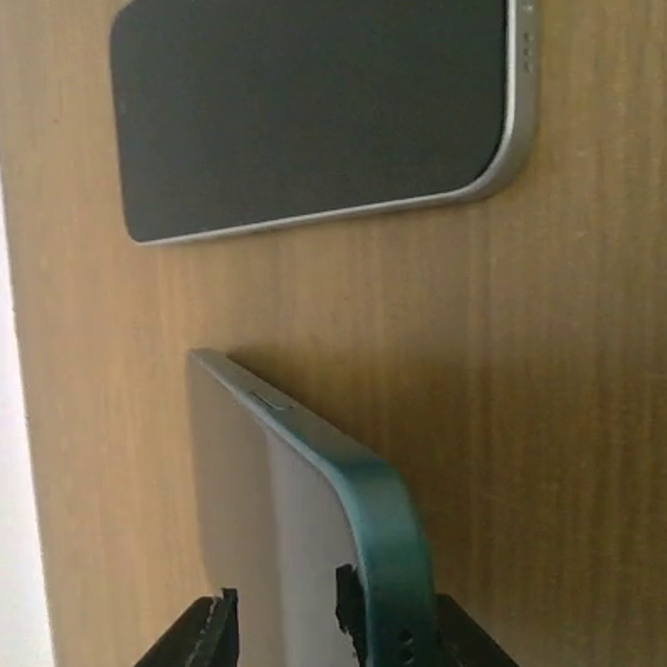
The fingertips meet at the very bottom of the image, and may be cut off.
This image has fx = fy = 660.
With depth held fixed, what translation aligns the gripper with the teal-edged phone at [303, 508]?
left: 3 millimeters / up: 17 millimeters

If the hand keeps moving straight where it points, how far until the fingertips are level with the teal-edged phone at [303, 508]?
7 millimeters

